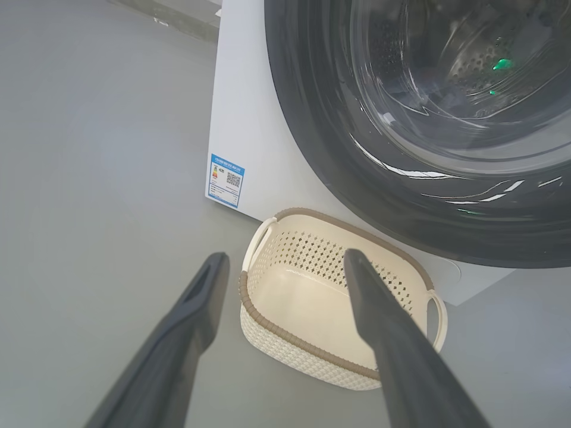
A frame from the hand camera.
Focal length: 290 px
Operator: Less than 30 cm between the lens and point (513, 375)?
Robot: nope
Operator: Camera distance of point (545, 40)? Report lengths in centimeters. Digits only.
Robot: 28.5
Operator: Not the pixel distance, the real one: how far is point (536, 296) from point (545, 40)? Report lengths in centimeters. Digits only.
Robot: 66.8
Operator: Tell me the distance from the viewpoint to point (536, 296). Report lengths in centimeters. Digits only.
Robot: 69.2
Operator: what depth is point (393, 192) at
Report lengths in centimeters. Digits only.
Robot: 38.4
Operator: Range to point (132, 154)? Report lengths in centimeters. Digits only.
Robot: 61.7
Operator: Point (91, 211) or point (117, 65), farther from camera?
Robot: point (117, 65)
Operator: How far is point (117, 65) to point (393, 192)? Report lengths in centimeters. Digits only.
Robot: 79.7
